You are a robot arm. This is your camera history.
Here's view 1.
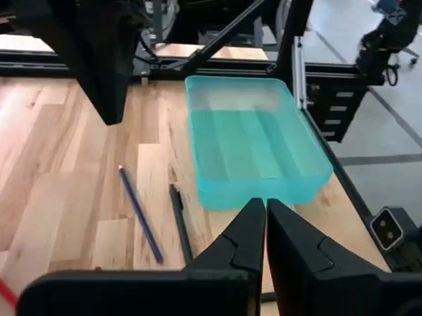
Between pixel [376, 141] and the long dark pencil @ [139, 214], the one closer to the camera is the long dark pencil @ [139, 214].
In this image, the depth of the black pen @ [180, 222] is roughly 38.2 centimetres.
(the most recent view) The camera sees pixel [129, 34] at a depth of 21.2 centimetres.
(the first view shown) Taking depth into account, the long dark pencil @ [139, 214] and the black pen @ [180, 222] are 5.5 centimetres apart.
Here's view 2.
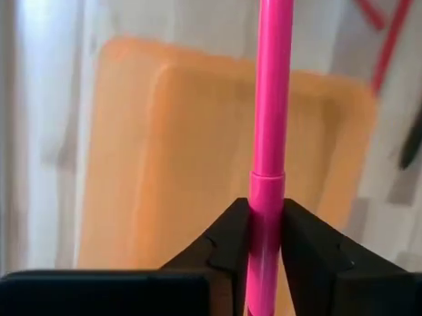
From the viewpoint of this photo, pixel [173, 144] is 27.5 centimetres away.
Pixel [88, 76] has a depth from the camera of 28.8 centimetres.
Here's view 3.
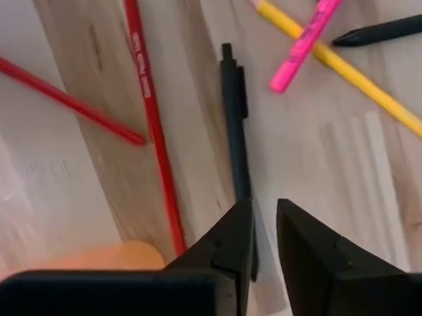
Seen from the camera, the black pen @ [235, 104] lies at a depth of 17.1 centimetres.
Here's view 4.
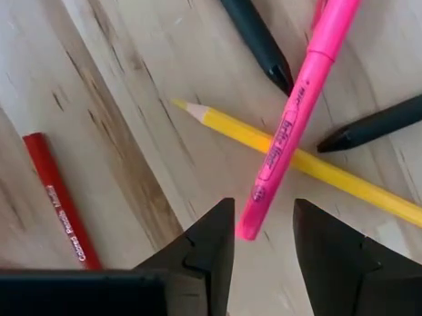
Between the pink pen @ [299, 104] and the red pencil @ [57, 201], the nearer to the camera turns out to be the pink pen.
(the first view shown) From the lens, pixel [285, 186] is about 38.0 centimetres away.
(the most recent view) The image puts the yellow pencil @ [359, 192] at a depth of 11.9 centimetres.
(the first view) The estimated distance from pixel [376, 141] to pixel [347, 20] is 261.4 centimetres.
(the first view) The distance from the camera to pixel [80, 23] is 19.1 centimetres.
